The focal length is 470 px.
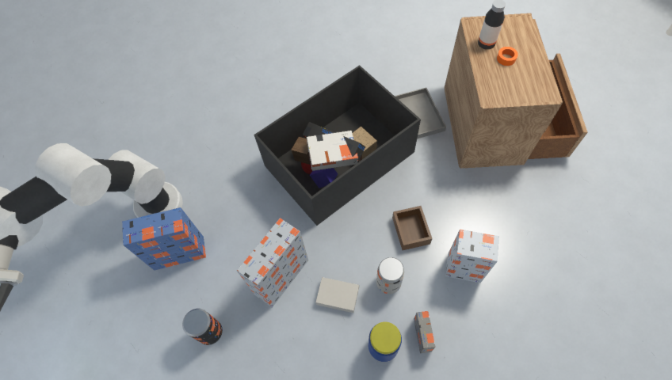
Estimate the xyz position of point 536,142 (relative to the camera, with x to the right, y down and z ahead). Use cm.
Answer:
(55.4, -13.0, 130.1)

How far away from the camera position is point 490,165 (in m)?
1.399

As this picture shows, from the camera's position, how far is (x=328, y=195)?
1.245m

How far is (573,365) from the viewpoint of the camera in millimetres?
1143

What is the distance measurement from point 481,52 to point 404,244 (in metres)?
0.544

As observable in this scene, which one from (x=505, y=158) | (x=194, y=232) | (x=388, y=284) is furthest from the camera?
(x=505, y=158)

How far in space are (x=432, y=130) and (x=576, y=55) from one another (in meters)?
0.601

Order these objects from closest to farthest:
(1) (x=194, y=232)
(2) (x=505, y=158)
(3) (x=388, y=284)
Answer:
(3) (x=388, y=284), (1) (x=194, y=232), (2) (x=505, y=158)

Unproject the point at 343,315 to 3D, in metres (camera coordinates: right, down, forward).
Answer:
(0.020, 0.326, 1.224)

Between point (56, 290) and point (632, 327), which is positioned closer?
point (632, 327)

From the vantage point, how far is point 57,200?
3.449 ft

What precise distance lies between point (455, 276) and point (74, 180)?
3.063ft

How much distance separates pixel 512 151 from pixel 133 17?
4.721ft

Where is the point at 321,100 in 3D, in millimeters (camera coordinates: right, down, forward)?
(-43, -262, 1384)

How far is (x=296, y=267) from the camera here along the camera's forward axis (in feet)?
4.063

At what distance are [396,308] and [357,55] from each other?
2.897 ft

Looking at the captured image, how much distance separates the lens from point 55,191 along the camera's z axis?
1.031 metres

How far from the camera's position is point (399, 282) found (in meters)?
1.169

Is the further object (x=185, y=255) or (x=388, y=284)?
(x=185, y=255)

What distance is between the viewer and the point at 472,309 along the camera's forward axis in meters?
1.216

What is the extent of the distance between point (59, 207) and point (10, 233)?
0.358m

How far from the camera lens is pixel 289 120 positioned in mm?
1349

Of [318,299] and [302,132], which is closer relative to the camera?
[318,299]
